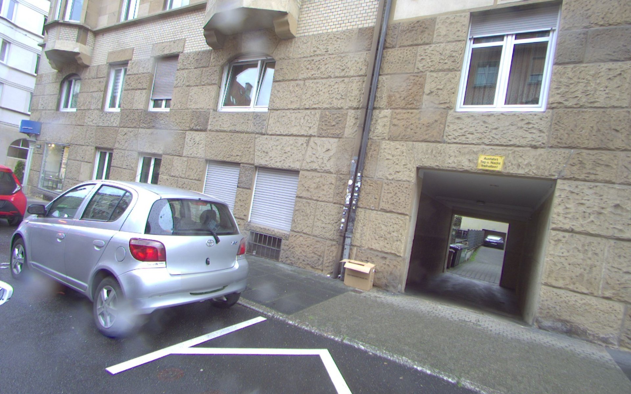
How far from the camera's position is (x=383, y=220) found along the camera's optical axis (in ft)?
21.0

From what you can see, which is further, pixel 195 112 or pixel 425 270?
pixel 425 270

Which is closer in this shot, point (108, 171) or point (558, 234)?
point (558, 234)

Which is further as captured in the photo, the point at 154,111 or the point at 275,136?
the point at 154,111

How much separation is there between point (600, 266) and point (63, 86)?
19.4 meters

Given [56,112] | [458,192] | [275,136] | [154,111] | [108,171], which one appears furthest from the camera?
[56,112]

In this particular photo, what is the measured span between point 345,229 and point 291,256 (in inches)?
59.8

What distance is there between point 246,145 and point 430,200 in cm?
596

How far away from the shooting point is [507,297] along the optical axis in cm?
1053

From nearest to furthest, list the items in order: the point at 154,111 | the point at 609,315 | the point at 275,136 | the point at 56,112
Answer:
the point at 609,315 → the point at 275,136 → the point at 154,111 → the point at 56,112

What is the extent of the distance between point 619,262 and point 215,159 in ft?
28.3

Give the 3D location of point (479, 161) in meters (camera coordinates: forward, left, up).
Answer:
(5.64, -2.83, 0.75)

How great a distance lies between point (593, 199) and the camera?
484 cm

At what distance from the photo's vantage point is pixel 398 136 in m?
6.42

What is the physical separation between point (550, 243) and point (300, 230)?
15.3 ft

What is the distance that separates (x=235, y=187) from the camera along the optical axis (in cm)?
871

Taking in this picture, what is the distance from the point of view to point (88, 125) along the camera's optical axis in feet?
42.3

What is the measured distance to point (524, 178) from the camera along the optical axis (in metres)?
5.41

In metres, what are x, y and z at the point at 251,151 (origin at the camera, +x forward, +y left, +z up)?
(8.32, 1.68, 1.33)

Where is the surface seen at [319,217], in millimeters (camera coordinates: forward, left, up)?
(7161, -65, -253)

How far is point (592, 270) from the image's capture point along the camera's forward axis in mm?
4777

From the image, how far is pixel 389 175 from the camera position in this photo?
6437 mm

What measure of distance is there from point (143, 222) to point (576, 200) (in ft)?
19.4
